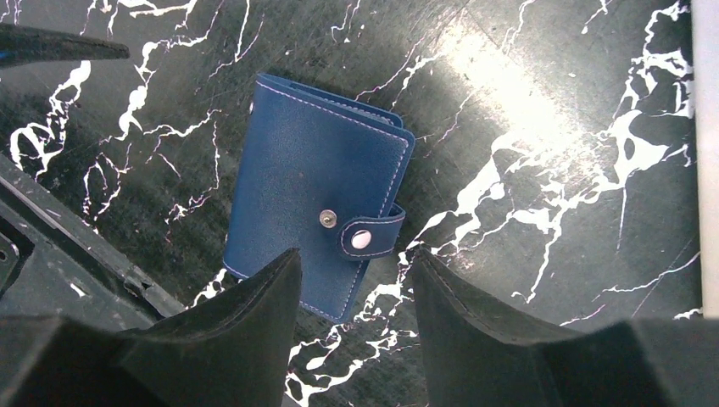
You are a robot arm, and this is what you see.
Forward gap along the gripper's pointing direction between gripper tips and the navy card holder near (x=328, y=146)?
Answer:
4 cm
